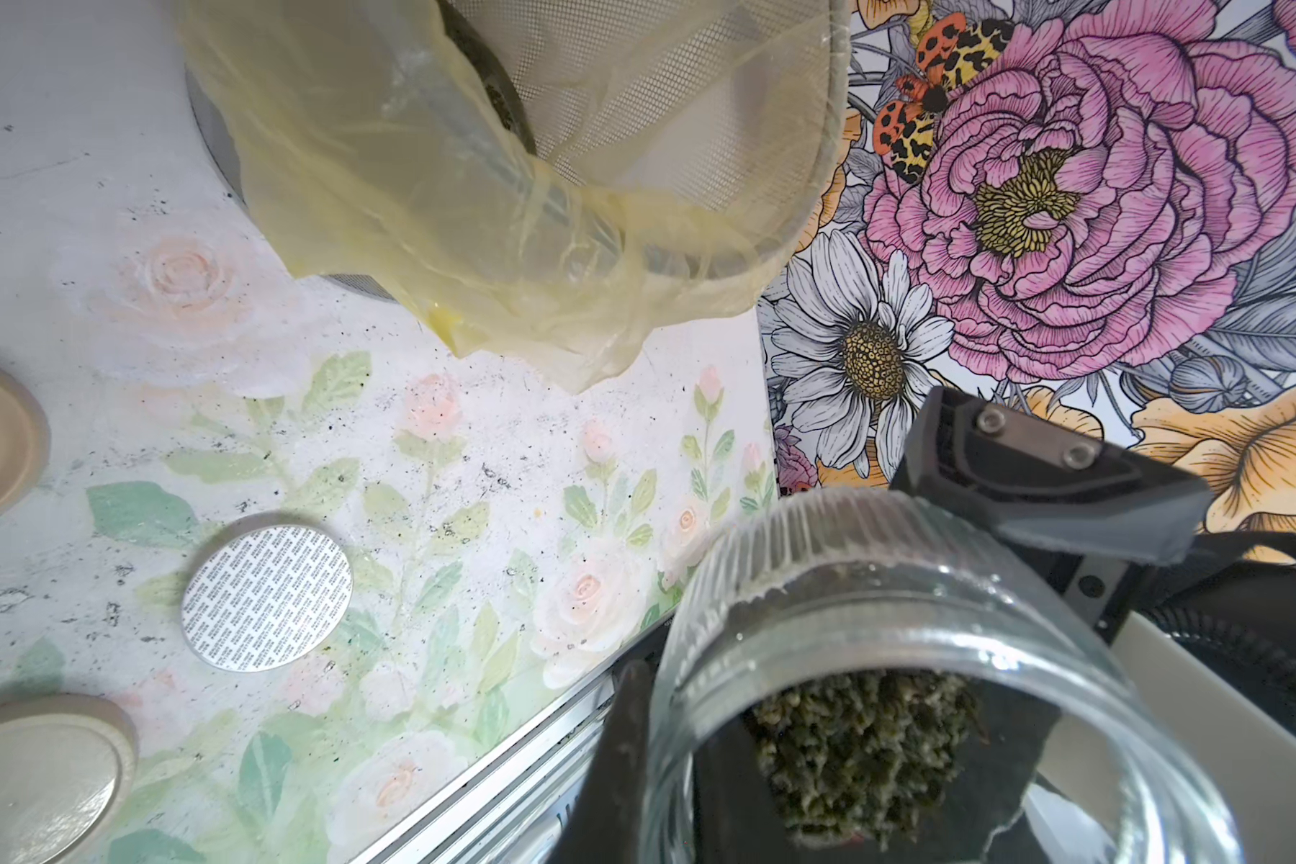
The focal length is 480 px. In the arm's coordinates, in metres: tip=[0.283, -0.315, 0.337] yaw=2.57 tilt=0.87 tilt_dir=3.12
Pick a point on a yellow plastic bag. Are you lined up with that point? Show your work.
Yellow plastic bag: at (616, 235)
Spot straight below the gripper: (330, 479)
Gap right in the picture ≈ 0.022 m
Gap up in the picture ≈ 0.096 m
Picture right, in the arm's axes = (cos(yaw), sin(yaw)) = (cos(2.57), sin(2.57)) = (-0.841, 0.541)
Picture up, in the arm's axes = (-sin(yaw), cos(yaw)) = (-0.541, -0.841)
Move = gap right × picture right + gap up × picture up = 0.022 × (-0.841, 0.541) + 0.096 × (-0.541, -0.841) = (-0.070, -0.069) m
New position = tip + move = (0.283, -0.315) + (-0.070, -0.069) = (0.213, -0.384) m
Length of the move = √((-0.070)² + (-0.069)²) = 0.098 m
Lined up (within 0.02 m)? 0.098 ≥ 0.02, so no
